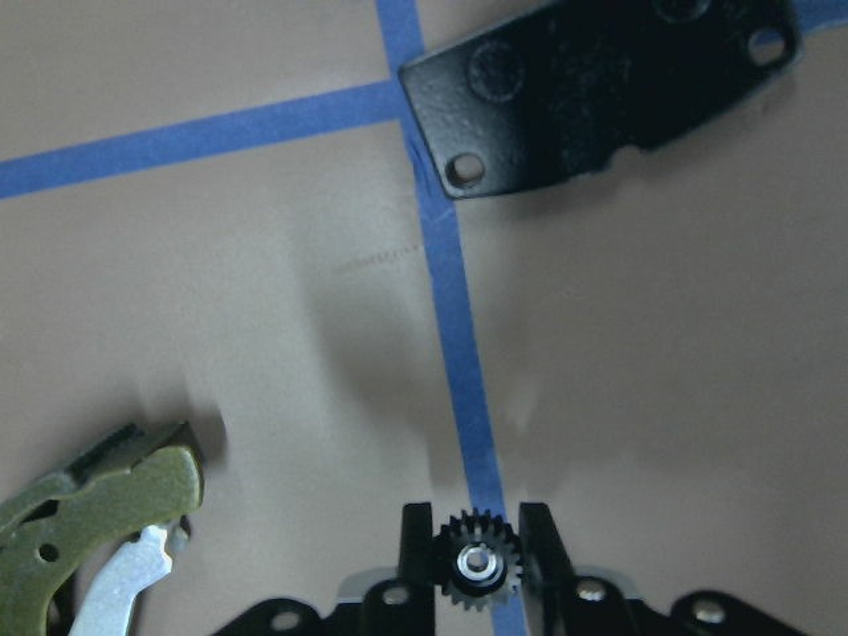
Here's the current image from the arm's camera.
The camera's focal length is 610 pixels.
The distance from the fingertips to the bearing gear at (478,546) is 1 centimetre.
